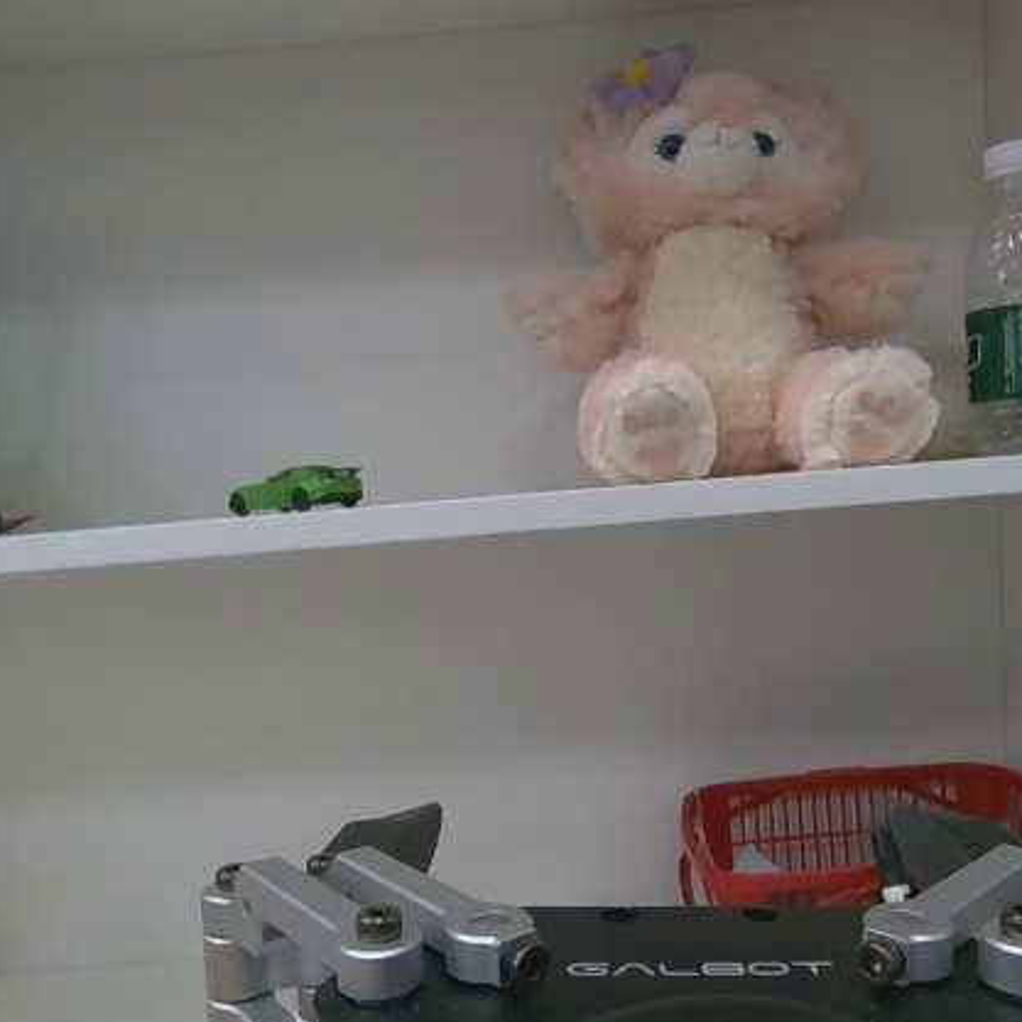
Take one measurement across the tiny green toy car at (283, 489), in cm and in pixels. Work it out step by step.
Real span ≈ 7.7 cm
Opposite edges: (230, 494), (362, 484)
Span in pixels = √((362 - 230)² + (494 - 484)²) = 132 px
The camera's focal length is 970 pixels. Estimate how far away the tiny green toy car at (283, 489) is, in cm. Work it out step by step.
Distance = focal length × real span / span in pixels = 970 × 7.7 / 132 = 56.6 cm
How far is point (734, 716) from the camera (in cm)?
73.3
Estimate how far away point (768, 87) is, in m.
0.59
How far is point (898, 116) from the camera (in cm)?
67.4
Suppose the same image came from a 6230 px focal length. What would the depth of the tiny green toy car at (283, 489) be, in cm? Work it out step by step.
Distance = focal length × real span / span in pixels = 6230 × 7.7 / 132 = 363.4 cm
